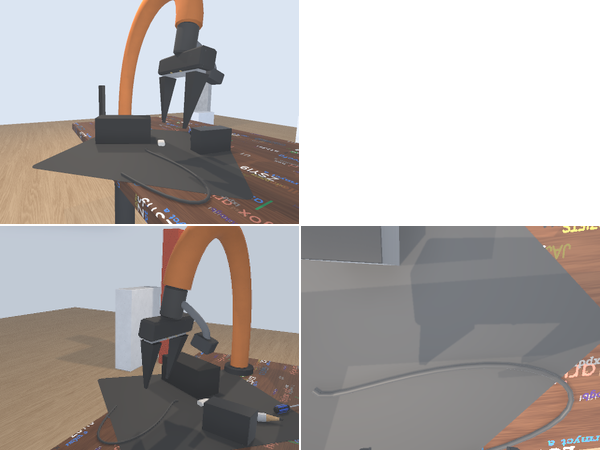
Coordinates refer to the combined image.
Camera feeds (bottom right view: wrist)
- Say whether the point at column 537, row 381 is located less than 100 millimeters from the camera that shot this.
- nope
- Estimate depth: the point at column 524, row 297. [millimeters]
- 177 millimeters.
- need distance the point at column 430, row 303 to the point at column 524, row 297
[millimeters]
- They're about 75 millimeters apart.
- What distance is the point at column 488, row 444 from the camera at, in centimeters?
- The point at column 488, row 444 sits about 22.3 centimeters away.
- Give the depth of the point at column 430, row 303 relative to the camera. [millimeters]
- The camera is 173 millimeters from the point at column 430, row 303.
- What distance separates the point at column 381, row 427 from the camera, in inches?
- 8.1 inches or so.
